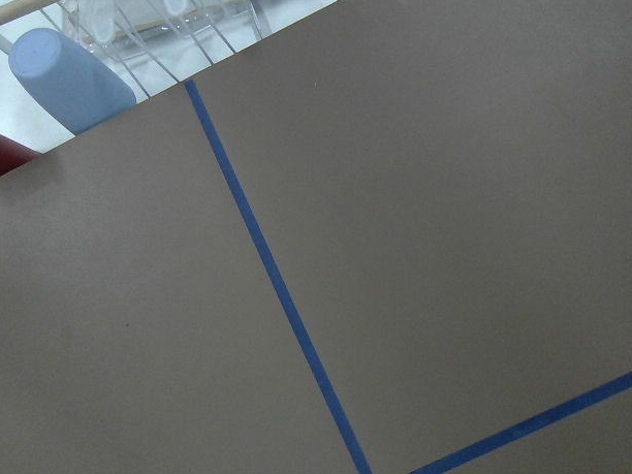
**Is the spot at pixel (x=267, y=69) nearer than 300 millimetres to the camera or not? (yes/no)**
no

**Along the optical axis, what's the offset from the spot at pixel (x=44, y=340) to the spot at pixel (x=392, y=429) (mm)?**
-60 millimetres

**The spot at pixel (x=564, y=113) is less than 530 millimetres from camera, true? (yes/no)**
yes

